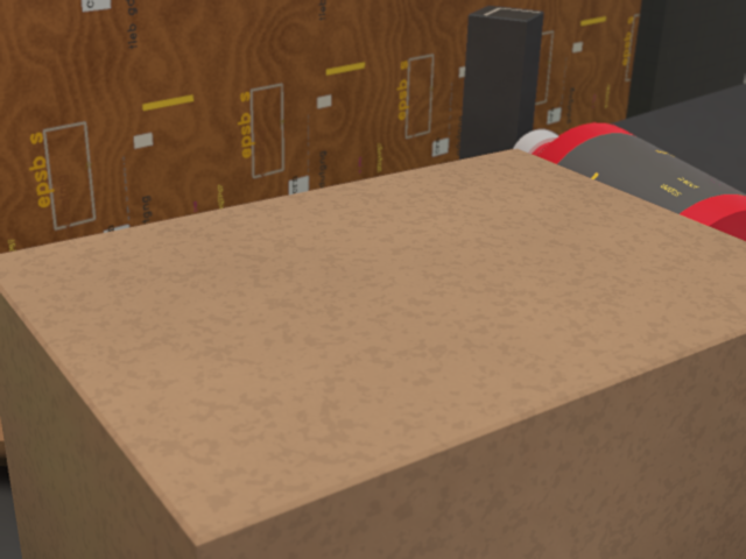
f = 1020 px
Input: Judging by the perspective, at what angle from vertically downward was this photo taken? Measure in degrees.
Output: 65
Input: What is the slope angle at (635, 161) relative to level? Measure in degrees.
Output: 15
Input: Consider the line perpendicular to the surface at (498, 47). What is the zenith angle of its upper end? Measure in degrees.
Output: 90
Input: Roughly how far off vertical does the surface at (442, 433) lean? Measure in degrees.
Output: 90
